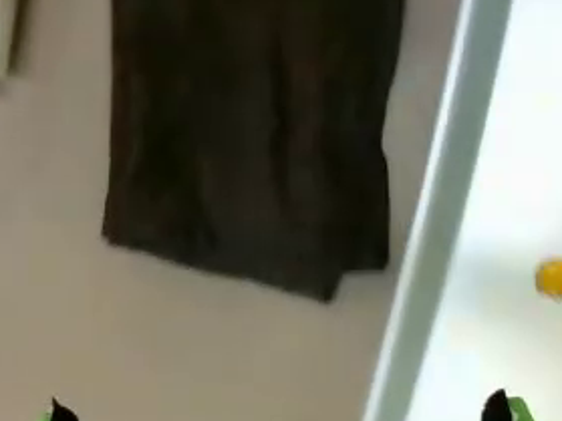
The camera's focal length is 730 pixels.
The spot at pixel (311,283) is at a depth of 37.2 centimeters.
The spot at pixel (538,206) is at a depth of 32.0 centimeters.
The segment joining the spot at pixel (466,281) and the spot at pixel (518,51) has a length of 10.9 centimeters.
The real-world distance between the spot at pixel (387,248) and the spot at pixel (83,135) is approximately 19.7 centimeters.
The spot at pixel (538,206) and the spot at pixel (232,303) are 17.2 centimeters apart.
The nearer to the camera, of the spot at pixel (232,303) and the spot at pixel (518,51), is the spot at pixel (518,51).
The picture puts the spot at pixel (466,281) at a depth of 33.8 centimeters.
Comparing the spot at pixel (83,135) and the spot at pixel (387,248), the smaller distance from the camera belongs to the spot at pixel (387,248).
